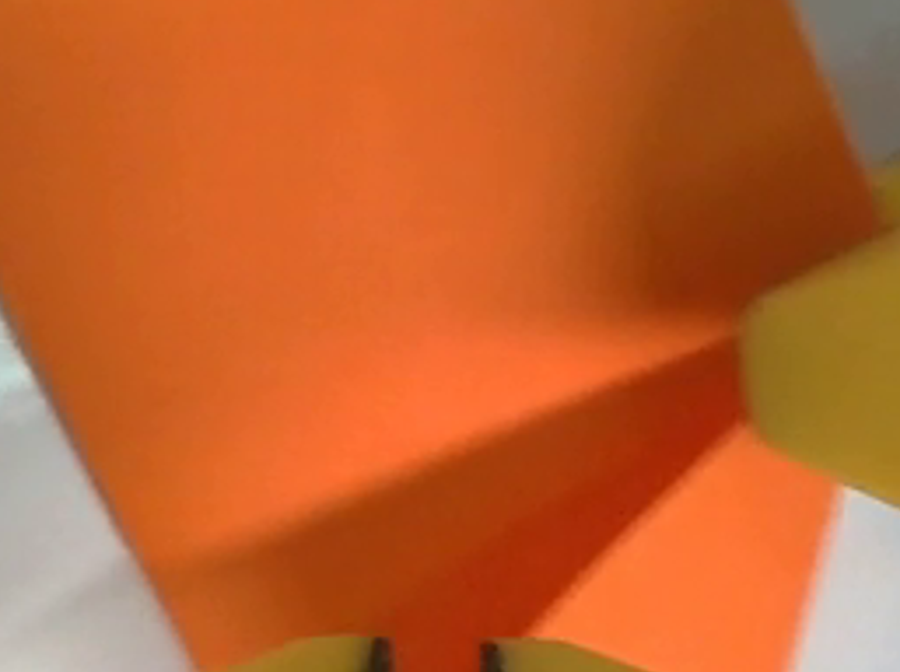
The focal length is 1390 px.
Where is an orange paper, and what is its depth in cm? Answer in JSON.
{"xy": [320, 5], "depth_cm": 15.2}
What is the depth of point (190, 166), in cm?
15.0
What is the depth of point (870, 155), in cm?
22.6
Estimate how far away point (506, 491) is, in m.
0.158
